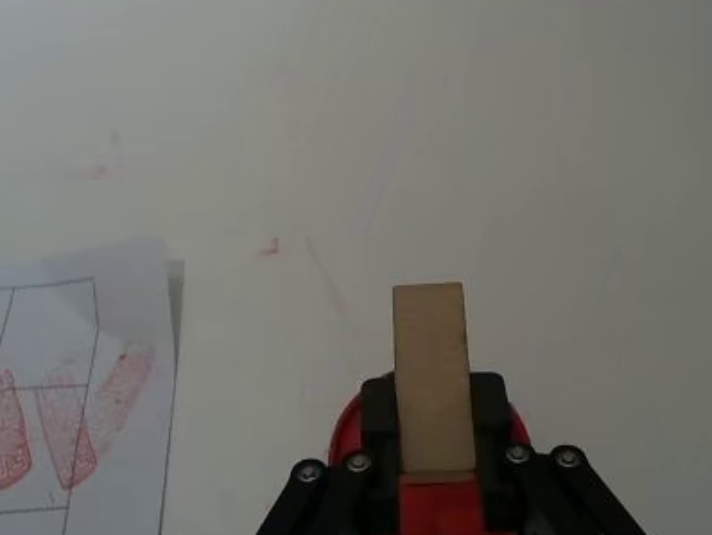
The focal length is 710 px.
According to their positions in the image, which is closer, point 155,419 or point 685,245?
point 155,419

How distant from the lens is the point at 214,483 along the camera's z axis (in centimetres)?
23.8

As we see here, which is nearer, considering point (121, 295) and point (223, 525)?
point (223, 525)

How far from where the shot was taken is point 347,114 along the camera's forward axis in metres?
0.307

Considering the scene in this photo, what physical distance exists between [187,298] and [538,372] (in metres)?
0.131

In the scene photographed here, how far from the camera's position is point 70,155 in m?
0.298

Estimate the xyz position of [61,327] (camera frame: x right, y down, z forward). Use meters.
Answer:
(-0.104, 0.021, 0.263)

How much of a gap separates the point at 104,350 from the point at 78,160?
0.087 metres

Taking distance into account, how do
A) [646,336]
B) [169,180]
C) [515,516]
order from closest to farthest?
[515,516] < [646,336] < [169,180]

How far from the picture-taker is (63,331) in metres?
0.263

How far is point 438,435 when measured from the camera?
0.161 m

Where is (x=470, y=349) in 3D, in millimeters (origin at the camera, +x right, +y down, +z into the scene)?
(42, 29, 257)

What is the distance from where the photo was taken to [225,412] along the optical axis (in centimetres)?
24.9

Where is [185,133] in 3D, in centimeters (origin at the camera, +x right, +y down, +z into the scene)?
(-7.2, -5.7, 30.3)

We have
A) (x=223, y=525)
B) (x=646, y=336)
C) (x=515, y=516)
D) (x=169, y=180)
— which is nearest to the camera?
(x=515, y=516)

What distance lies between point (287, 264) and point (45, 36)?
0.535ft

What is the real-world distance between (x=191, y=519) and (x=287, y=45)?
0.672 ft

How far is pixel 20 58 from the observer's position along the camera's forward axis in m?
0.320

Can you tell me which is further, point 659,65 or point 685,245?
point 659,65

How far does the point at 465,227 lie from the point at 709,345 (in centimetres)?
10.3

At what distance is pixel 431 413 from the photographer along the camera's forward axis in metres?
0.163

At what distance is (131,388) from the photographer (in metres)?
0.252
